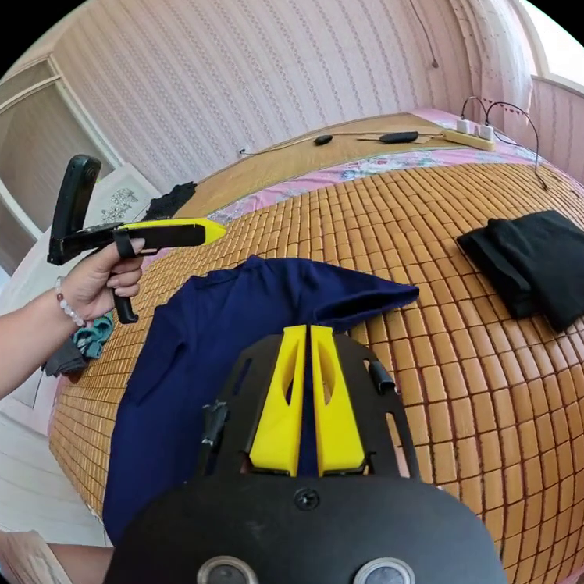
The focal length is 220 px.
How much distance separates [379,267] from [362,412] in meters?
0.280

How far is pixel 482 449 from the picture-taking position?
114mm

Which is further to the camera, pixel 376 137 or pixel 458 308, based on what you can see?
pixel 376 137

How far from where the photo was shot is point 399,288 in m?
0.245

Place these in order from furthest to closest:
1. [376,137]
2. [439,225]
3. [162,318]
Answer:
1. [376,137]
2. [162,318]
3. [439,225]

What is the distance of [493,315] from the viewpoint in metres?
0.191

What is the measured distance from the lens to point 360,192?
479 millimetres

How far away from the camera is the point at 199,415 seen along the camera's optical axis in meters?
0.257

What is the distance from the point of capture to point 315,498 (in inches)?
1.46

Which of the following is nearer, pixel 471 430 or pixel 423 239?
pixel 471 430

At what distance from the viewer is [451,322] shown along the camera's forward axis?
0.691 ft

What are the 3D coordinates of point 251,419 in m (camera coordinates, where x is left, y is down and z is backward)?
(0.014, 0.042, -0.064)

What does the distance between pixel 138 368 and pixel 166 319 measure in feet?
0.401

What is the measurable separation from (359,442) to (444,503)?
0.105ft

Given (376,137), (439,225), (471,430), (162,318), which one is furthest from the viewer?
(376,137)

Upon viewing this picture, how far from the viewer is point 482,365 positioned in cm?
16.5

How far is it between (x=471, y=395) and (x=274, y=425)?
0.690ft

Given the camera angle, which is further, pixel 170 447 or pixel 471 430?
pixel 170 447

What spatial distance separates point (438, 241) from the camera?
0.973 feet

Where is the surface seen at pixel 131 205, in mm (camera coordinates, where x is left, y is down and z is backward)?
(1224, -702, -1381)

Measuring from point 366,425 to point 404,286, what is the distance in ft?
0.735

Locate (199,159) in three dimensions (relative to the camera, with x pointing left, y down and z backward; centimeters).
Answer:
(72.4, -105.1, -149.3)

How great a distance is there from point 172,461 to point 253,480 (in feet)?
0.992
